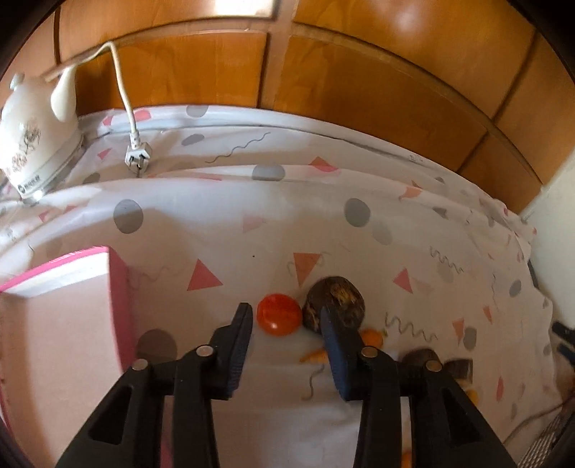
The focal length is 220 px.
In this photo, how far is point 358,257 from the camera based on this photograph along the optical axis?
0.654ft

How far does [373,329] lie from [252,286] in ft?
0.323

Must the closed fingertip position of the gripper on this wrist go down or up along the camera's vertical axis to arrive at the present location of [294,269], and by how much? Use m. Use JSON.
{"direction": "up", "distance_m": 0.020}

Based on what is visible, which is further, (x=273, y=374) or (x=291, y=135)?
(x=291, y=135)

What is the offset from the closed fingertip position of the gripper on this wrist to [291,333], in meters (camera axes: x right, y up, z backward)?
(0.004, -0.021, -0.013)

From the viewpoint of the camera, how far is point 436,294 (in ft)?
0.650

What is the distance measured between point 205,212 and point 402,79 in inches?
12.20

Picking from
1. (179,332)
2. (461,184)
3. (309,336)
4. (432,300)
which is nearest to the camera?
(179,332)

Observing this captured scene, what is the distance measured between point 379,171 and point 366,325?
7.76 inches

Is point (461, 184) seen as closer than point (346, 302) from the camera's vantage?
No

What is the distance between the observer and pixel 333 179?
0.681ft

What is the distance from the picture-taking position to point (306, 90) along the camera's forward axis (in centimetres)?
24.2

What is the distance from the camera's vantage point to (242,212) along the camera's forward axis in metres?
0.192

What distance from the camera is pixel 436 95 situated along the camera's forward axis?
0.690 feet

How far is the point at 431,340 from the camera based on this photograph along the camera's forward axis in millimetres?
169

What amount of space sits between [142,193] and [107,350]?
131mm

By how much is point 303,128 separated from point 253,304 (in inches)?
9.21

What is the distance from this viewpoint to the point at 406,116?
25.4 centimetres

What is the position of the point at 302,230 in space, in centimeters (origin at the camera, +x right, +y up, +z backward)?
(1.5, 1.9, -20.0)

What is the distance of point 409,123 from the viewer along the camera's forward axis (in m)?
0.263

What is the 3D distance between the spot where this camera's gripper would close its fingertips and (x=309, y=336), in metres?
0.040

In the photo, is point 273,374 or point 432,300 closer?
point 273,374

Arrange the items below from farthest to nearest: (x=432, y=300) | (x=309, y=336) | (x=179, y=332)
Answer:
(x=432, y=300)
(x=309, y=336)
(x=179, y=332)

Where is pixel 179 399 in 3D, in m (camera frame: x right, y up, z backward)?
(-0.030, -0.042, -0.047)

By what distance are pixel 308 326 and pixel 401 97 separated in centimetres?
32.5

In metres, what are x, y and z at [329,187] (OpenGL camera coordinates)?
(0.043, 0.063, -0.211)

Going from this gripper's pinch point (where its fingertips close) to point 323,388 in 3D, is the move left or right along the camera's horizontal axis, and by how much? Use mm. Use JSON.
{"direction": "right", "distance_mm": 27}
